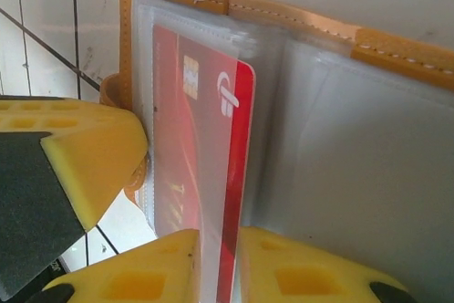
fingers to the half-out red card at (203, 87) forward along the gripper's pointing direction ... 0.026 metres
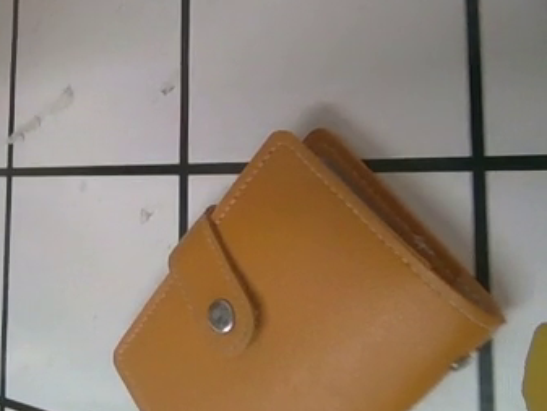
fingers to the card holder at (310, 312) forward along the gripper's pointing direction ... 0.065 metres
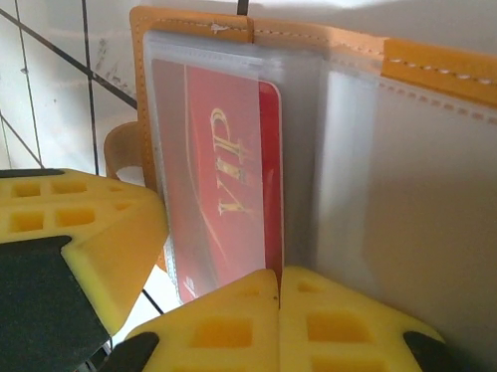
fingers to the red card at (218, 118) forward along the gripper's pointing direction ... 0.017 metres
